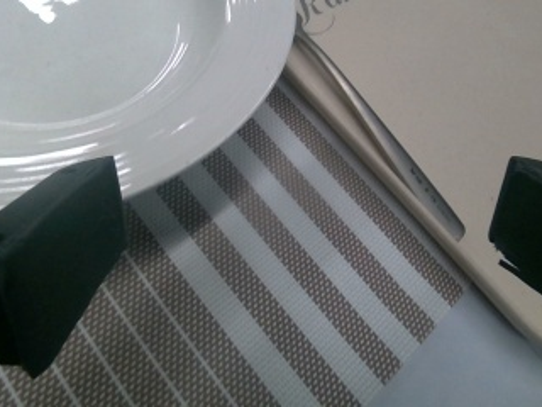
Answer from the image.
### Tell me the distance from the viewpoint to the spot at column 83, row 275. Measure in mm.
Roughly 73 mm.

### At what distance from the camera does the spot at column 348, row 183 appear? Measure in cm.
Somewhere near 17 cm.

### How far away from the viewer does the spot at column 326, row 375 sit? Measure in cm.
Somewhere near 14 cm.

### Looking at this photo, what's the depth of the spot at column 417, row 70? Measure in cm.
Estimated at 20 cm.

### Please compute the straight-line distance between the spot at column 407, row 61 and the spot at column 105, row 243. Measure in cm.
approx 19 cm

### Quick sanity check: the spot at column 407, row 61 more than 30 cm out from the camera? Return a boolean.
False

